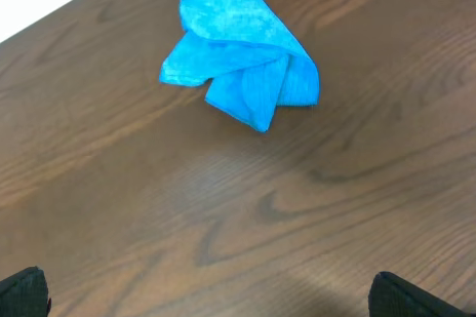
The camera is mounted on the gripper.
tool-frame planar TCP move to the blue cloth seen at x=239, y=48: 4.5 cm right, 3.8 cm up
